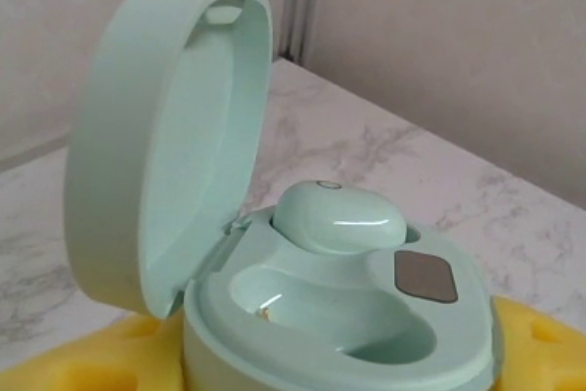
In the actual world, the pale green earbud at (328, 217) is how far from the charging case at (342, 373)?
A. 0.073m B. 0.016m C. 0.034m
C

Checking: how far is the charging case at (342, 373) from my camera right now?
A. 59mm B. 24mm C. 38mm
A

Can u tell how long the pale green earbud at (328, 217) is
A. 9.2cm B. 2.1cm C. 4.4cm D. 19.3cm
B

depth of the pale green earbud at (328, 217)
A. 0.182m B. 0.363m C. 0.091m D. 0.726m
C

